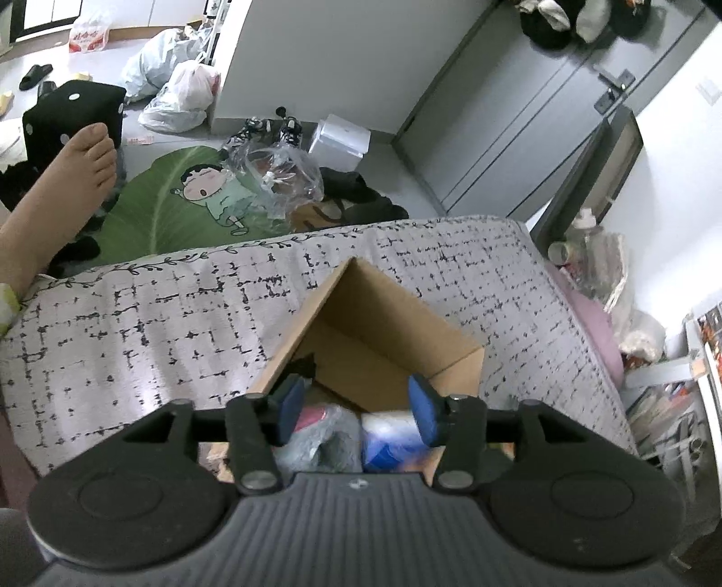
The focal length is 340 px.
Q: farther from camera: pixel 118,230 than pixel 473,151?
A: No
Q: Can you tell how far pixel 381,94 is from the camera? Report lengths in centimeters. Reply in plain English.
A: 125.9 centimetres, roughly.
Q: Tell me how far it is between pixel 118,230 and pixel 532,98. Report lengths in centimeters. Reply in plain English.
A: They're about 143.2 centimetres apart.
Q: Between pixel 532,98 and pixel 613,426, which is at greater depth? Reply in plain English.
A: pixel 532,98
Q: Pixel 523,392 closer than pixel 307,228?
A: Yes
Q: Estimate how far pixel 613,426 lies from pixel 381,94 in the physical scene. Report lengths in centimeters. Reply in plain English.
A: Close to 143.5 centimetres.
